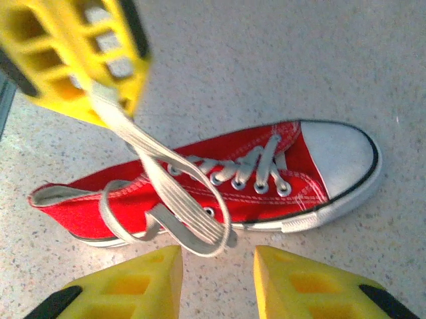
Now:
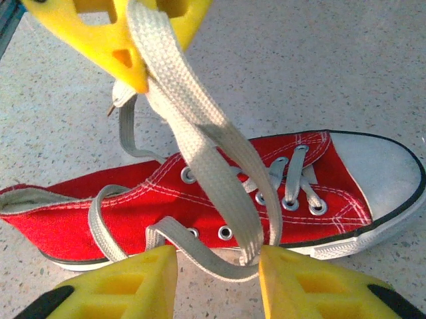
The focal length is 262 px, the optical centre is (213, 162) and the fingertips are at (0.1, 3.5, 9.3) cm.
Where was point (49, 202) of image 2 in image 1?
[71, 196]
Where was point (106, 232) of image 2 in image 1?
[114, 218]
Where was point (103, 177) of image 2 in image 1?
[111, 173]
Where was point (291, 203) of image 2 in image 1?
[261, 187]
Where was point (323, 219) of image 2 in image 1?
[288, 199]
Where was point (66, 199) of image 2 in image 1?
[83, 192]
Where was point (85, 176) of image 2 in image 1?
[97, 172]
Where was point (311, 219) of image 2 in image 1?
[278, 200]
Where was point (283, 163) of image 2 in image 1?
[257, 153]
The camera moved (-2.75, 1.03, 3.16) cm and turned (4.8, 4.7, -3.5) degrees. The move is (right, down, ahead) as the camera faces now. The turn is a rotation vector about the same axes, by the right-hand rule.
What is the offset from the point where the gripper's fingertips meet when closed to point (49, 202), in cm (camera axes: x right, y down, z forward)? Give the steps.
Same point in image 1: (71, 196)
Lens distortion: small
Without the rotation = (71, 196) rotated by (-4.8, -4.7, 3.5) degrees = (37, 211)
Disparity in x = 37 - 49 = -12 px
Pixels from centre = 37 - 213 = -176 px
Depth = (focal length * move right - pixels from centre * move ahead) / disparity = (262 * (-2.75) - (-176) * 3.16) / (-12) = (-720.5 - (-556.16)) / (-12) = -164.34 / (-12) = 13.7 cm
Right of the camera = (x - centre x) * depth / focal length = (49 - 213) * 13.7 / 262 = -8.6 cm
Down from the camera = (y - centre y) * depth / focal length = (202 - 162) * 13.7 / 262 = 2.1 cm
Offset = (right, down, depth) - fingertips = (-8.6, 2.1, 13.7) - (0.1, 3.5, 9.3) = (-8.7, -1.4, 4.4) cm
Between the fingers? no
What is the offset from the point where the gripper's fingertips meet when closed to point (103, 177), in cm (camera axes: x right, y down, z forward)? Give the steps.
Same point in image 1: (111, 173)
Lens distortion: small
Without the rotation = (111, 173) rotated by (-4.8, -4.7, 3.5) degrees = (83, 189)
Disparity in x = 83 - 103 = -20 px
Pixels from centre = 83 - 213 = -130 px
Depth = (focal length * move right - pixels from centre * move ahead) / disparity = (262 * (-2.75) - (-130) * 3.16) / (-20) = (-720.5 - (-410.8)) / (-20) = -309.7 / (-20) = 15.5 cm
Right of the camera = (x - centre x) * depth / focal length = (103 - 213) * 15.5 / 262 = -6.5 cm
Down from the camera = (y - centre y) * depth / focal length = (177 - 162) * 15.5 / 262 = 0.9 cm
Offset = (right, down, depth) - fingertips = (-6.5, 0.9, 15.5) - (0.1, 3.5, 9.3) = (-6.6, -2.6, 6.2) cm
Between the fingers? no
